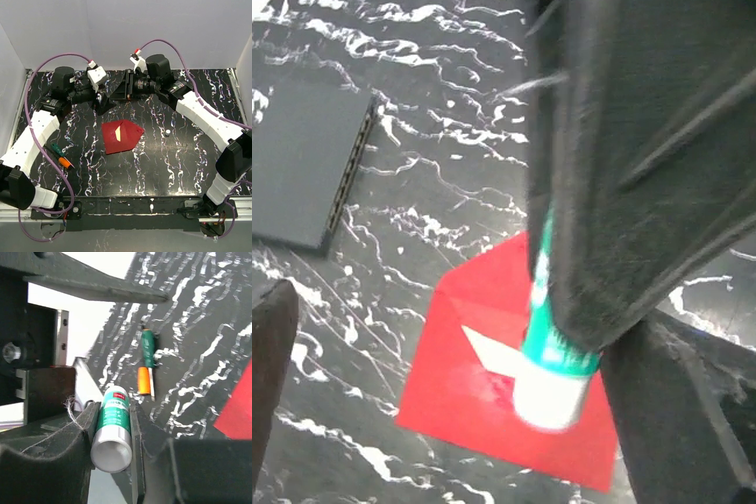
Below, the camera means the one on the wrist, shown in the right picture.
[request] does the green-and-white glue stick @ column 552, row 353 fall within 2 centimeters of gripper tips
(yes/no)
[reply] no
